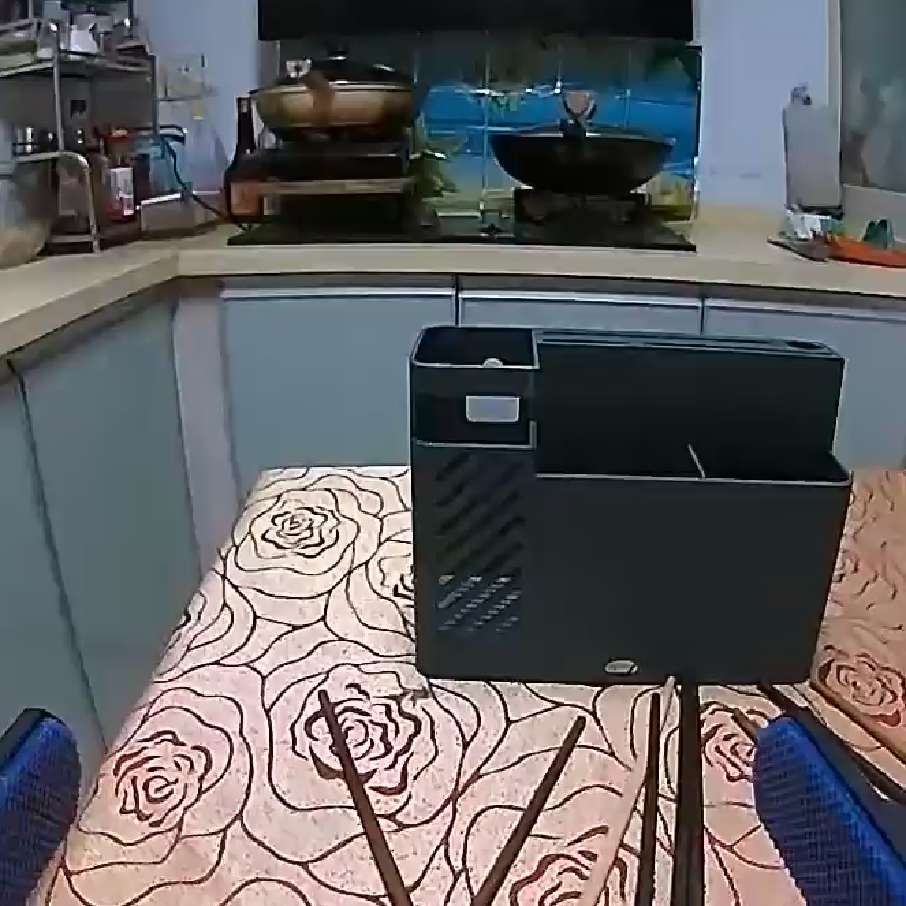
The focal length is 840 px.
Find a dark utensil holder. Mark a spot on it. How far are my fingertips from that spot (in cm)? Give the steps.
Where the fingertips would meet: pixel (408, 706), depth: about 13.1 cm
Dark utensil holder: pixel (632, 525), depth: about 37.6 cm
Ahead = object depth - fingertip depth = 37.6 - 13.1 = 24.5 cm
Right of the fingertips: about 10.2 cm
Down from the fingertips: about -1.7 cm
Distance = sqrt(ahead^2 + right^2 + down^2) = sqrt(24.5^2 + 10.2^2 + (-1.7)^2) = 26.6 cm
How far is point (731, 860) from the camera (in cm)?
29.6
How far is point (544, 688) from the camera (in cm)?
41.4
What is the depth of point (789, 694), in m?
0.395
